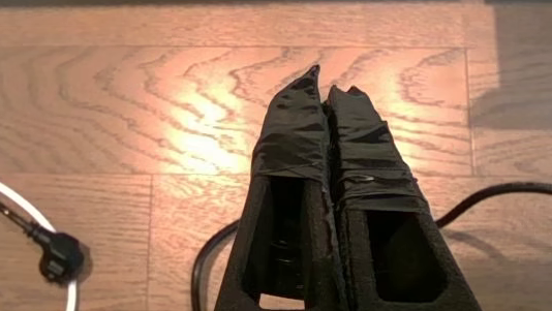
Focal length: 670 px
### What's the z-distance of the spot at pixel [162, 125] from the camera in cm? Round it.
roughly 66 centimeters

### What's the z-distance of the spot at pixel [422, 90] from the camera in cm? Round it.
roughly 67 centimeters

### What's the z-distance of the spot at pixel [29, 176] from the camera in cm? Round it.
roughly 64 centimeters

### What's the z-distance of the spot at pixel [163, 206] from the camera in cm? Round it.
roughly 64 centimeters

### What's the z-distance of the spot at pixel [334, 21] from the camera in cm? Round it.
roughly 68 centimeters

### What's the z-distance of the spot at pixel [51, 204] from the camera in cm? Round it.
roughly 64 centimeters

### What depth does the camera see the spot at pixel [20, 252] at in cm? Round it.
roughly 63 centimeters

